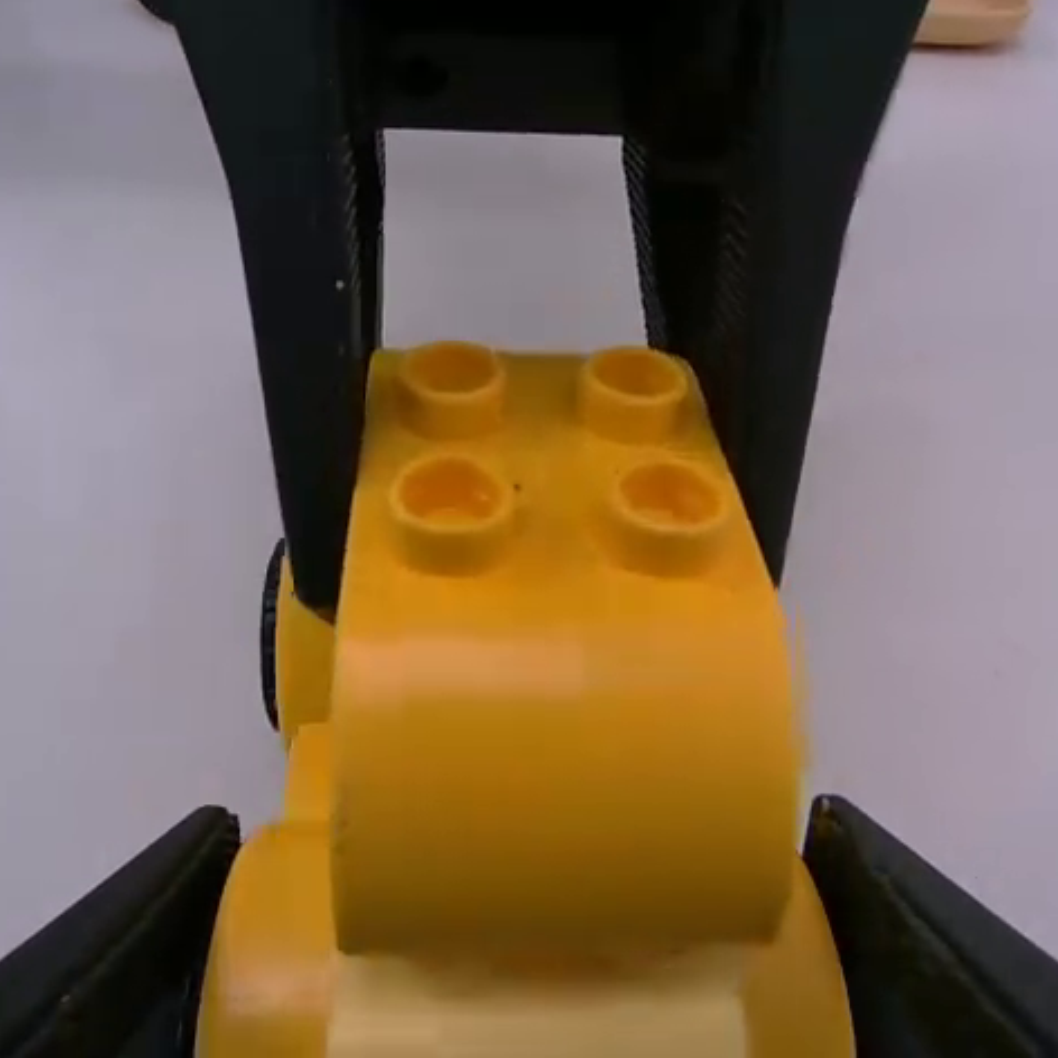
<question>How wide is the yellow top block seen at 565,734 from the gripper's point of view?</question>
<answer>3.1 cm</answer>
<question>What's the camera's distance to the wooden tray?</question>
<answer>34.6 cm</answer>
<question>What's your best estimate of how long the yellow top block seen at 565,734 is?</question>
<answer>5.2 cm</answer>
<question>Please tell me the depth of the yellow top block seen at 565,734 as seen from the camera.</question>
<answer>5.8 cm</answer>
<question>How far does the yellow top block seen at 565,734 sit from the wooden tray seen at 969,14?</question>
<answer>40.3 cm</answer>
